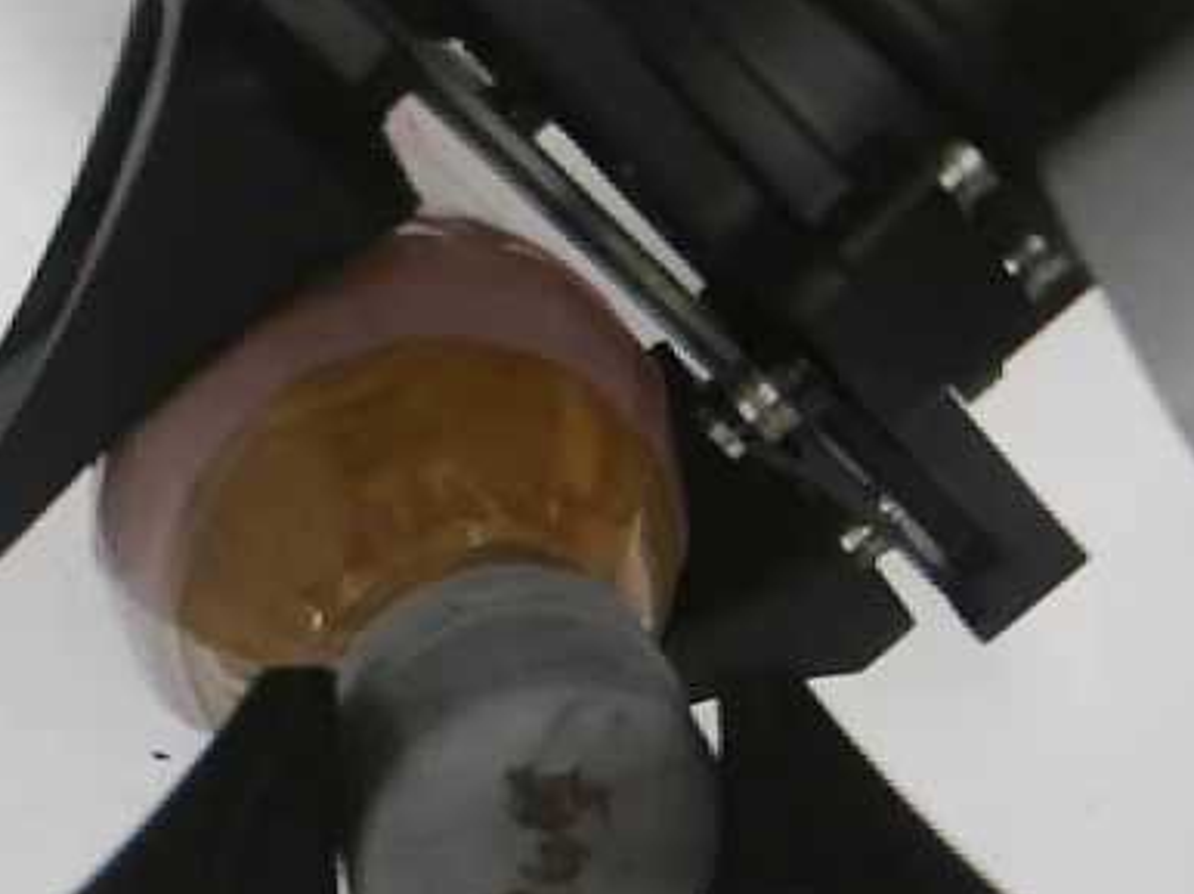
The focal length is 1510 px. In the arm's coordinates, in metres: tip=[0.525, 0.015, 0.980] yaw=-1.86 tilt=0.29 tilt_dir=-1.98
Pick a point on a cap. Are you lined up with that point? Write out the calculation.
Cap: pixel (533, 827)
Going straight down, the gripper lands at: (534, 794)
Error right in the image ≈ -0.004 m
Error up in the image ≈ 0.008 m, ignoring height (the point only appears below the landing spot because of the viewpoint)
Image right, in the arm's axes = (cos(yaw), sin(yaw)) = (cos(-1.86), sin(-1.86)) = (-0.285, -0.958)
Image up, in the arm's axes = (-sin(yaw), cos(yaw)) = (0.958, -0.285)
Move = error right × image right + error up × image up = -0.004 × (-0.285, -0.958) + 0.008 × (0.958, -0.285) = (0.009, 0.002) m
Goal = tip + move = (0.525, 0.015) + (0.009, 0.002) = (0.534, 0.017) m
Length of the move = √(0.009² + 0.002²) = 0.009 m
Lined up (within 0.02 m)? 0.009 < 0.02, so yes
